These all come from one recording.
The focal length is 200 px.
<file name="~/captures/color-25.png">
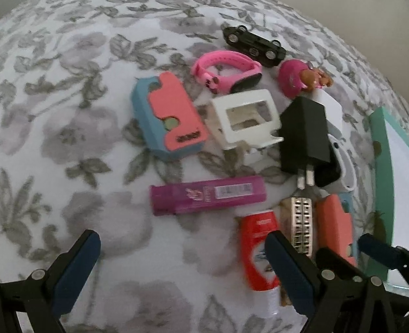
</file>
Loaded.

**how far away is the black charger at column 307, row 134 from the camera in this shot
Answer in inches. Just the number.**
5.2

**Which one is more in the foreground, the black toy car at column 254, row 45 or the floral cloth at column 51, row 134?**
floral cloth

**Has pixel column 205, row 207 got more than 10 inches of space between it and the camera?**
No

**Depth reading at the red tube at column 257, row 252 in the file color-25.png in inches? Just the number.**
4.6

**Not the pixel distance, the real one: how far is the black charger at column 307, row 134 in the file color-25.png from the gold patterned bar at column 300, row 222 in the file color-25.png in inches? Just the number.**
2.5

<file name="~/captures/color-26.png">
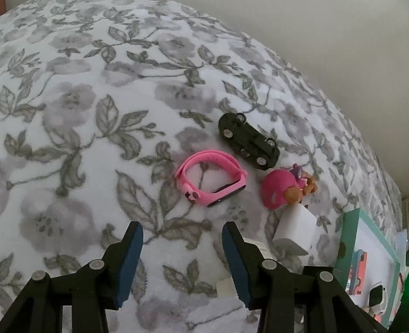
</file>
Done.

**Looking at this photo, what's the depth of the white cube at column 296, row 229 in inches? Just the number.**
7.1

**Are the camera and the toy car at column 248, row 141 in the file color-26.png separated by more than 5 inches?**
Yes

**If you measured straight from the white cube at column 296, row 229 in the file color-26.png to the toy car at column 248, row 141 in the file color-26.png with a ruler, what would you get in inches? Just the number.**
4.0

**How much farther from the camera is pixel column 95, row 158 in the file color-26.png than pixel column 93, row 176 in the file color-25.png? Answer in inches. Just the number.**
1.3

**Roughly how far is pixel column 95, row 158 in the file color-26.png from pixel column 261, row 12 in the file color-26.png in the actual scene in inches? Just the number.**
18.0

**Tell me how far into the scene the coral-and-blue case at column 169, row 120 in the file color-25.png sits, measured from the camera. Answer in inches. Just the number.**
5.4

